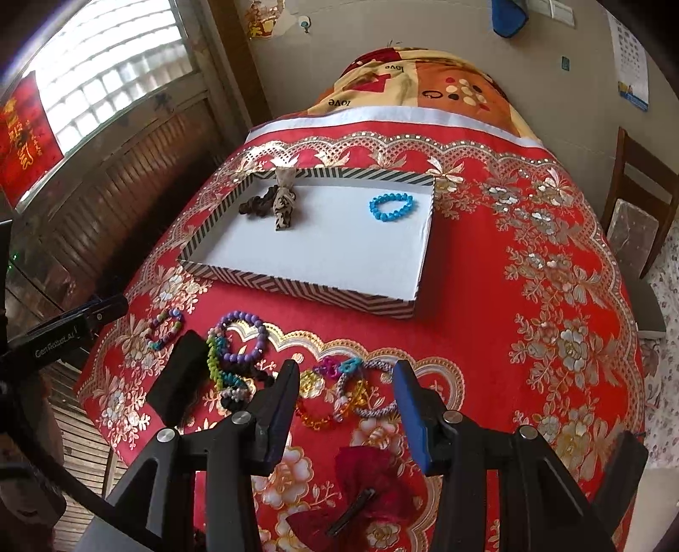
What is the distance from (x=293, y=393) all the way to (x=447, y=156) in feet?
1.577

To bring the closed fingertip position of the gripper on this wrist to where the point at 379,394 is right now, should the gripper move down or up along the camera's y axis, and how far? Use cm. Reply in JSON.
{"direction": "down", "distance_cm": 4.7}

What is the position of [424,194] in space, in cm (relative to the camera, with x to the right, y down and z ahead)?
(12.6, -16.1, 36.0)

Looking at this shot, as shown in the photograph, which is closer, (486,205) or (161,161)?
(486,205)

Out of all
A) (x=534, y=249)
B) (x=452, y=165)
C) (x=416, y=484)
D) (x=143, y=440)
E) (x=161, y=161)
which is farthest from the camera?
(x=161, y=161)

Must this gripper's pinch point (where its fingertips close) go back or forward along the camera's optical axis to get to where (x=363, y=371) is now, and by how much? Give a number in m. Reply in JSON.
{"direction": "forward", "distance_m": 0.102}

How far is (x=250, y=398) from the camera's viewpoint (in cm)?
23.7

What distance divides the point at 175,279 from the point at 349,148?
15.51 inches

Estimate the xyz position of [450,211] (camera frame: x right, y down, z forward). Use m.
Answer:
(0.157, -0.129, 0.338)

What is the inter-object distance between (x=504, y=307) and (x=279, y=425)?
25.9 cm

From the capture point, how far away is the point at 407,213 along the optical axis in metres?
0.342

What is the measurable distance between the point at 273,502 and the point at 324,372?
13.6 centimetres

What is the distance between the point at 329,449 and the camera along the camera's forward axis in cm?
20.2

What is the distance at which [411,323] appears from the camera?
0.837ft

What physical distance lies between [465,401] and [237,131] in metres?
0.975

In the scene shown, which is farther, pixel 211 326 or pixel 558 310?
pixel 211 326

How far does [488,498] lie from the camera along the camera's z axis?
5.84 inches

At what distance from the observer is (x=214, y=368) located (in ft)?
0.786

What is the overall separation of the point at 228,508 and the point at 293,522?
0.584 feet

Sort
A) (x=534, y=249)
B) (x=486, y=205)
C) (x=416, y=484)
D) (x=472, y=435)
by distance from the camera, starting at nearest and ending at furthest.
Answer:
1. (x=472, y=435)
2. (x=416, y=484)
3. (x=534, y=249)
4. (x=486, y=205)

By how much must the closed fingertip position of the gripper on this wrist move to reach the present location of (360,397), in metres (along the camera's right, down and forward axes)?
(0.015, 0.047, 0.089)

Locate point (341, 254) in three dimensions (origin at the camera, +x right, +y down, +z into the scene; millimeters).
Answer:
(0, -58, 320)

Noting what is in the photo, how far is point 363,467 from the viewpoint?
17.7 centimetres

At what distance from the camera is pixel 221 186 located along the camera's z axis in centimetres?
50.9

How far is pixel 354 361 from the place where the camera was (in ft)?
0.774

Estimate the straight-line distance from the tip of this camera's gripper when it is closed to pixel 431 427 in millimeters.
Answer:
63

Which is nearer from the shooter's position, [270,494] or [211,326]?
[270,494]
